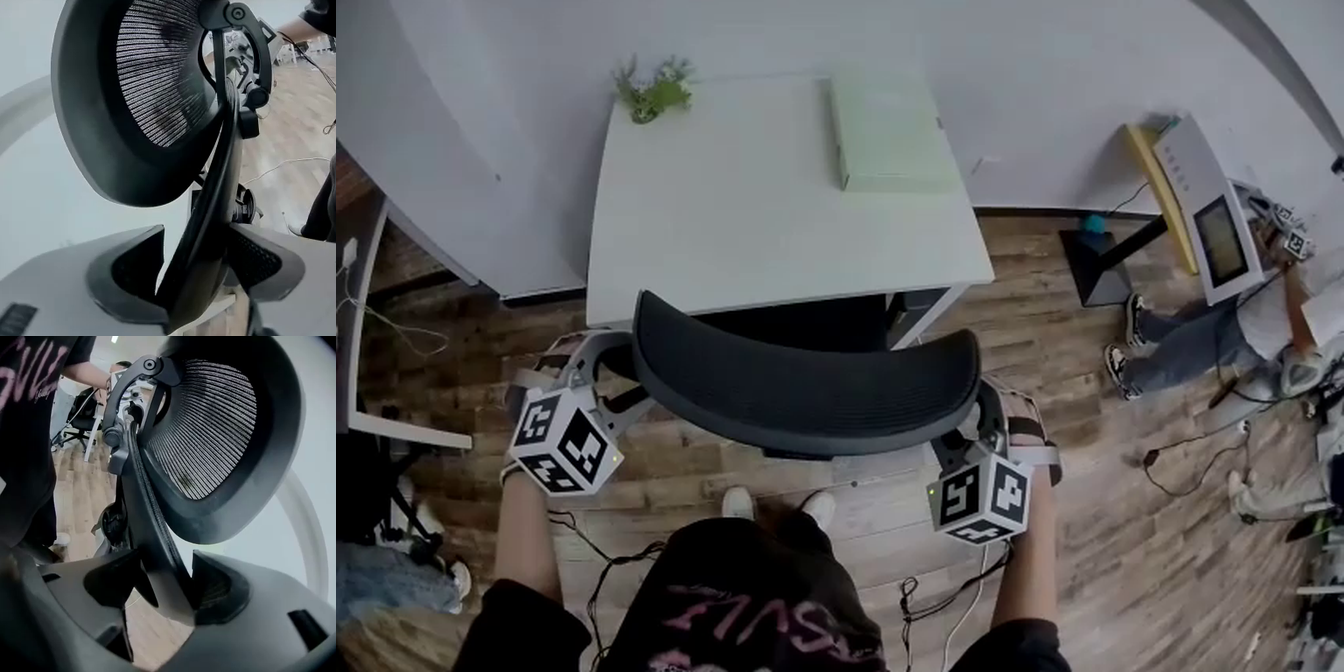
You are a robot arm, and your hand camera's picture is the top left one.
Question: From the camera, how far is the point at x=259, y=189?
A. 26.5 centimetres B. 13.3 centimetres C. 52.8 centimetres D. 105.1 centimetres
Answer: D

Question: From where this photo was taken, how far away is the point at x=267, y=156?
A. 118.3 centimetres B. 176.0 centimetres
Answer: A

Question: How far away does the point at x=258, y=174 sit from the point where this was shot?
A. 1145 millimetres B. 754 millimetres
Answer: A

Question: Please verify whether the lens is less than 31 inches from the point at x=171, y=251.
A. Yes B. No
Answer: A

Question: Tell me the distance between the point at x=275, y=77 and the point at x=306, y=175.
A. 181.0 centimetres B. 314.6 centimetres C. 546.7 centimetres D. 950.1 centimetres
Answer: B

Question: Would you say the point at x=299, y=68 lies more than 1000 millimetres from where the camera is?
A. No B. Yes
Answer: B

